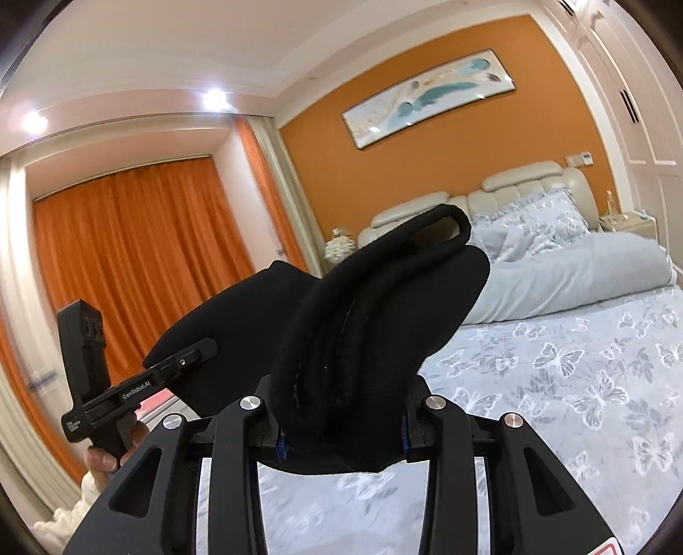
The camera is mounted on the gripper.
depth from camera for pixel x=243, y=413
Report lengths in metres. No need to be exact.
About 0.07 m.
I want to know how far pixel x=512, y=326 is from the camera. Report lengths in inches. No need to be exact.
About 29 in.
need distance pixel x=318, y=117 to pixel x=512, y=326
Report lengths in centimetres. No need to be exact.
About 237 cm.
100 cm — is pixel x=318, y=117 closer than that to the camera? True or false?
False.
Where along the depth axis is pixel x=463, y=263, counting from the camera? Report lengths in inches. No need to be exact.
About 4 in.
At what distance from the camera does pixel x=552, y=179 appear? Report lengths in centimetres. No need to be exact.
About 121 cm.
